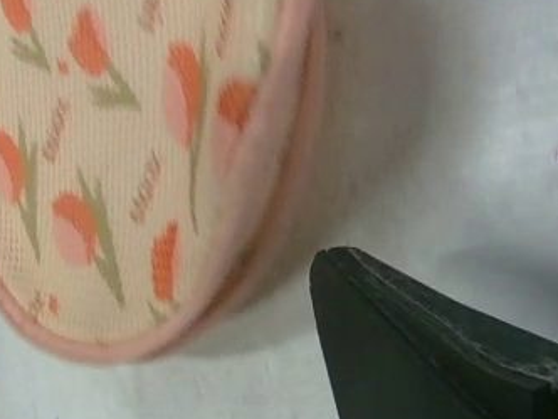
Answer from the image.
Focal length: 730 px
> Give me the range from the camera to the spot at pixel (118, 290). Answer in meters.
0.211 m.
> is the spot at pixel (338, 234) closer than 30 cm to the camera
Yes.
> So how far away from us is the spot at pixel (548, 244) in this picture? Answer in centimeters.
15.7 cm.
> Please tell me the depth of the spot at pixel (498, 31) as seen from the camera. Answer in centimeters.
15.9 cm.
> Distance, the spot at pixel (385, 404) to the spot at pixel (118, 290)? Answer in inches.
4.4 in.
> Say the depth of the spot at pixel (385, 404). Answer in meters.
0.118 m.
